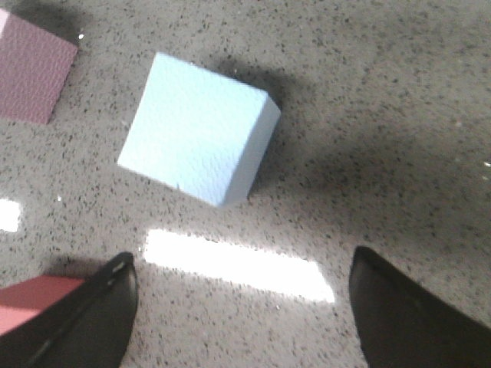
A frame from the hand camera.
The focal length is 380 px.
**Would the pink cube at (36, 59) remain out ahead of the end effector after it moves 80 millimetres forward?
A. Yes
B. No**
A

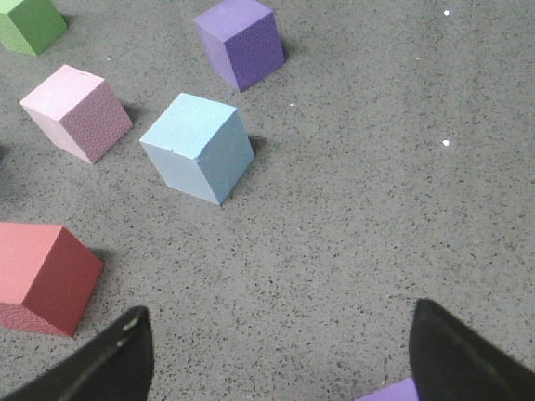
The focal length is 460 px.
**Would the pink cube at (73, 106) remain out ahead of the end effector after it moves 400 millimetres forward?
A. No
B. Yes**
A

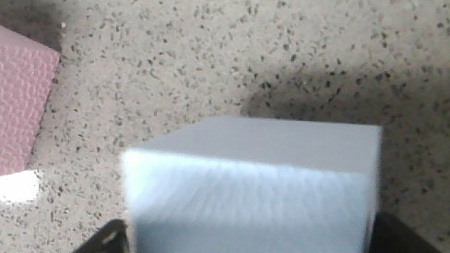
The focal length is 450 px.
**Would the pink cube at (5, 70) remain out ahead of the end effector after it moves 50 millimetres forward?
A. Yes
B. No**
A

